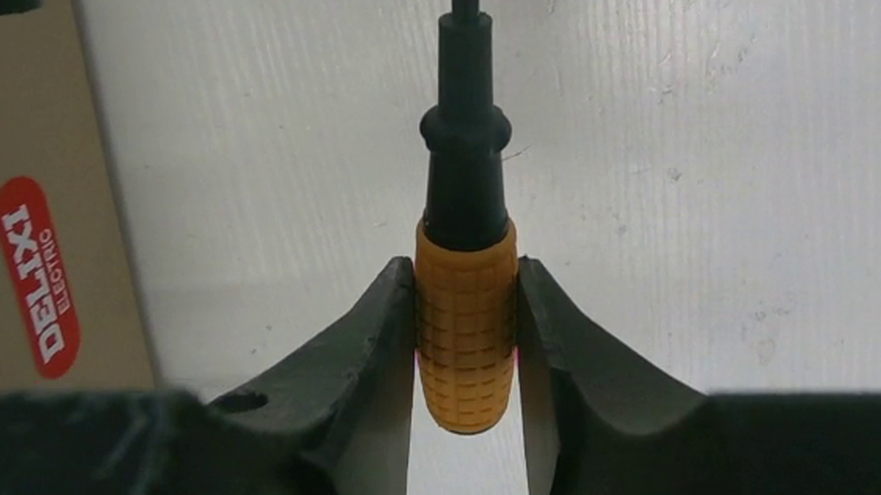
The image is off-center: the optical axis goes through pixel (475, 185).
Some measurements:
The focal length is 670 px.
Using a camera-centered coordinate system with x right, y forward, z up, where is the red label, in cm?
(-15.6, 23.6, -3.3)
